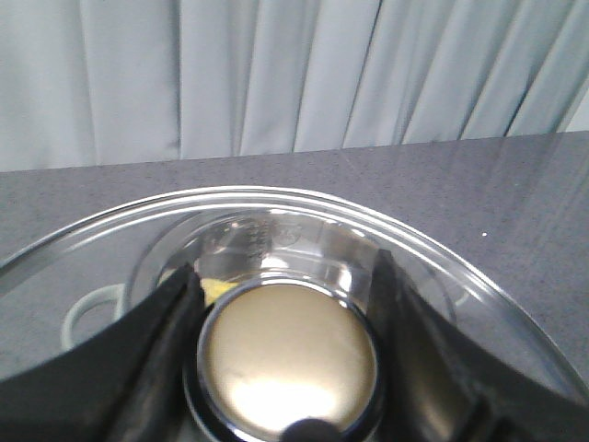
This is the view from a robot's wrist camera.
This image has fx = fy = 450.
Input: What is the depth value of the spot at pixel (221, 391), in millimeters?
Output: 88 mm.
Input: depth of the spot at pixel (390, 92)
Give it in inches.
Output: 30 in.
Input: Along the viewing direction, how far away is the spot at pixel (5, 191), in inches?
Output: 23 in.
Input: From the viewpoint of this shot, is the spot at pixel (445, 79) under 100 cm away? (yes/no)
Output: Yes.
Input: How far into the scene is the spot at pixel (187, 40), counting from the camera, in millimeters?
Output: 584 mm.
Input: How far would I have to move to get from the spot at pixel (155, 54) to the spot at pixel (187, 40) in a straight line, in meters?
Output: 0.05 m.
